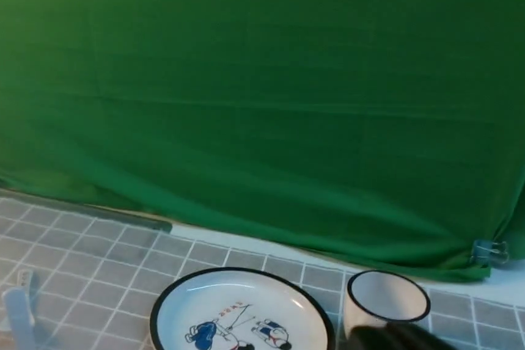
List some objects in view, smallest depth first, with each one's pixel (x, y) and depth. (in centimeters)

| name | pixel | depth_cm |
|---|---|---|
| white cup | [373, 298] | 55.6 |
| metal clamp | [484, 252] | 66.1 |

